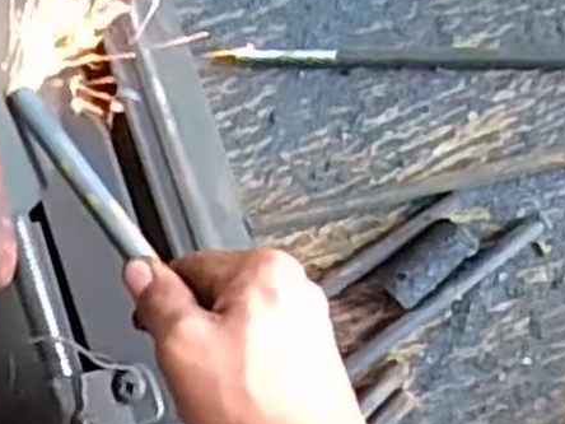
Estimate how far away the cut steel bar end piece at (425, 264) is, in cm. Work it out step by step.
Edge pixels: (389, 295), (468, 227)
Real size ≈ 6.1 cm
Size in the image = sqrt((468 - 389)^2 + (295 - 227)^2) = 104 px
Focal length ≈ 1000 px
Depth = focal length * real size / size in the image = 1000 * 6.1 / 104 = 58.7 cm
